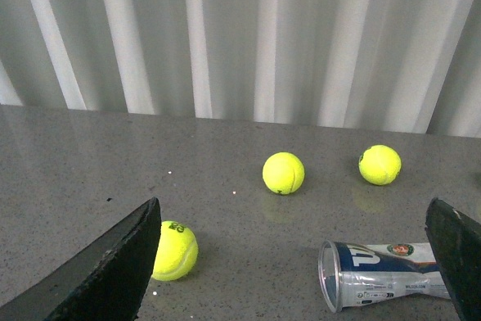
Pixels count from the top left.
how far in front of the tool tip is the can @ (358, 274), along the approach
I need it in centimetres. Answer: approximately 15 cm
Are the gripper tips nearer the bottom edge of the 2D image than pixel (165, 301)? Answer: no
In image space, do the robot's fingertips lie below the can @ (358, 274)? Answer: no
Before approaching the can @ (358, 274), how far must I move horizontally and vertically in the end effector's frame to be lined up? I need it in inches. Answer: 4 in to the right, 9 in down
